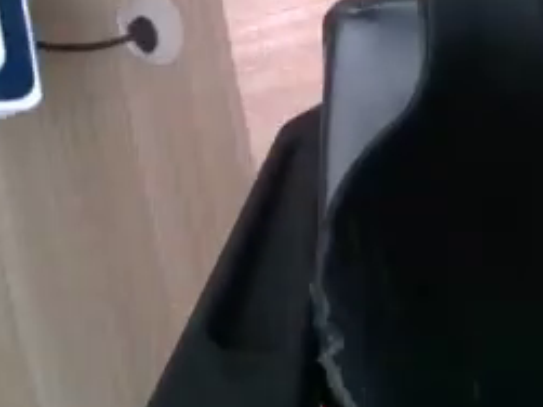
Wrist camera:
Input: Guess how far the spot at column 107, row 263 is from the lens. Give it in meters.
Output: Roughly 0.458 m.
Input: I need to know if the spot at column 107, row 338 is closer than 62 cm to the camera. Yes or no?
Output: yes
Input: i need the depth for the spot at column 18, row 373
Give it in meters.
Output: Looks like 0.404 m.
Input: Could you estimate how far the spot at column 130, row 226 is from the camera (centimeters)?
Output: Its depth is about 47.7 cm.
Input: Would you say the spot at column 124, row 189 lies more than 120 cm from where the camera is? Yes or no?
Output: no
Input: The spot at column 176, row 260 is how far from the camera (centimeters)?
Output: Looks like 51.0 cm.
